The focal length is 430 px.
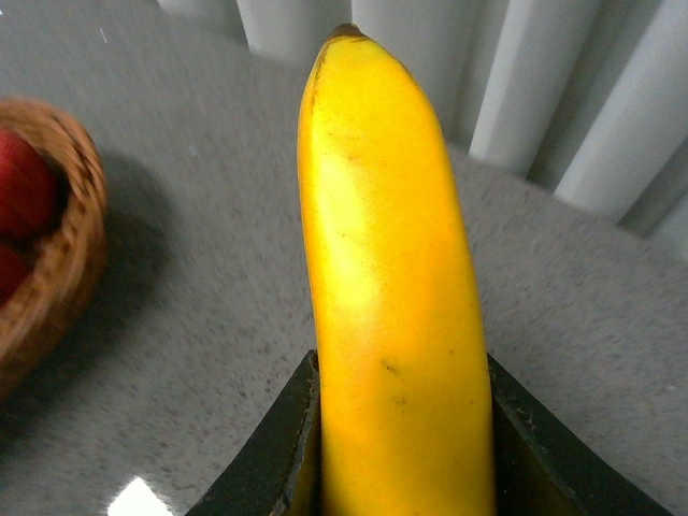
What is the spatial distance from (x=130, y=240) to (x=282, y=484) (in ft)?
0.90

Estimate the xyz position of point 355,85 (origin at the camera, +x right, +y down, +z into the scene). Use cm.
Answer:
(0.2, -3.4, 8.2)

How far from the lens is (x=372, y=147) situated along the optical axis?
77 mm

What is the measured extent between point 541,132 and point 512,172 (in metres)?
0.04

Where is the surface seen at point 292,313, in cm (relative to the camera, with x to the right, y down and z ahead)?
(-3.1, 3.0, 25.8)

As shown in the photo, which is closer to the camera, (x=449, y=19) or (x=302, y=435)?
(x=302, y=435)

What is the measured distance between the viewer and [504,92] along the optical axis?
0.29 metres

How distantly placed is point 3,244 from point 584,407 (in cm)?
33.9

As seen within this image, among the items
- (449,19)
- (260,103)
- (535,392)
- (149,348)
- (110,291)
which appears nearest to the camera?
(535,392)

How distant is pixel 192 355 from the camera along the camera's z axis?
0.816 ft

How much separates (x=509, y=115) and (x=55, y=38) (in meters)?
0.44

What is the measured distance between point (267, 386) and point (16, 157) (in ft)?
0.69

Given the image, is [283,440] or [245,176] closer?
[283,440]

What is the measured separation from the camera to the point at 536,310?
0.25 meters

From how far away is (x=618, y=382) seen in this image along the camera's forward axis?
0.752ft

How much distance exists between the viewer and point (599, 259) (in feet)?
0.88

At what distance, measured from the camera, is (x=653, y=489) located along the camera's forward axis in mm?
202

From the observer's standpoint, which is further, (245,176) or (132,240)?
(245,176)

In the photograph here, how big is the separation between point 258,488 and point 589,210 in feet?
0.98

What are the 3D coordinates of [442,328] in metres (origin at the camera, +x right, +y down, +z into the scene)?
(0.016, 0.011, 0.071)

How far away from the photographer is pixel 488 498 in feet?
0.23

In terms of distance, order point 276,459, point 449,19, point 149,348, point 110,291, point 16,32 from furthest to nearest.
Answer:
point 16,32, point 449,19, point 110,291, point 149,348, point 276,459

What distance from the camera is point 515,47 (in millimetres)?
263
